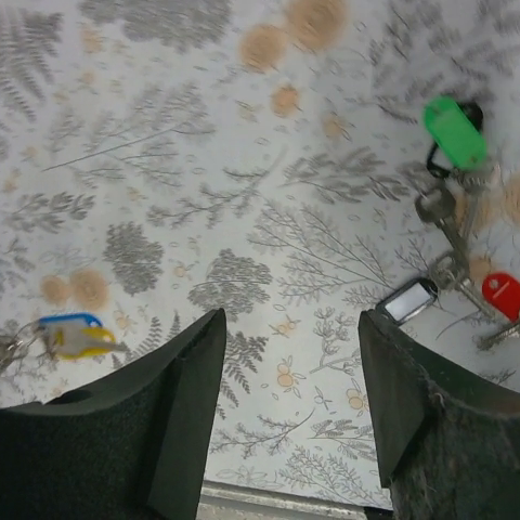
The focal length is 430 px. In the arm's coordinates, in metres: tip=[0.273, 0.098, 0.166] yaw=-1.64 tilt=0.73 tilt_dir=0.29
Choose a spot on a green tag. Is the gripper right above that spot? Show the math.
Green tag: at (456, 135)
Spot straight below the gripper: (364, 247)
Offset right in the image ≈ 0.056 m
Offset up in the image ≈ 0.073 m
Image right, in the arm's axes = (cos(yaw), sin(yaw)) = (cos(-1.64), sin(-1.64)) = (-0.069, -0.998)
Image up, in the arm's axes = (-sin(yaw), cos(yaw)) = (0.998, -0.069)
Move = offset right × image right + offset up × image up = 0.056 × (-0.069, -0.998) + 0.073 × (0.998, -0.069) = (0.069, -0.061) m
Target = tip + move = (0.273, 0.098) + (0.069, -0.061) = (0.342, 0.037) m
Distance to move = √(0.069² + (-0.061)²) = 0.092 m
Lined up (within 0.02 m)? 0.092 ≥ 0.02, so no
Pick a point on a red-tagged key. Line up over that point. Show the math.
Red-tagged key: at (502, 289)
Spot straight below the gripper: (364, 247)
Offset right in the image ≈ 0.091 m
Offset up in the image ≈ -0.024 m
Image right, in the arm's axes = (cos(yaw), sin(yaw)) = (cos(-1.64), sin(-1.64)) = (-0.069, -0.998)
Image up, in the arm's axes = (-sin(yaw), cos(yaw)) = (0.998, -0.069)
Move = offset right × image right + offset up × image up = 0.091 × (-0.069, -0.998) + (-0.024) × (0.998, -0.069) = (-0.030, -0.089) m
Target = tip + move = (0.273, 0.098) + (-0.030, -0.089) = (0.243, 0.009) m
Distance to move = √((-0.030)² + (-0.089)²) = 0.094 m
Lined up before moving (within 0.02 m)? 0.094 ≥ 0.02, so no
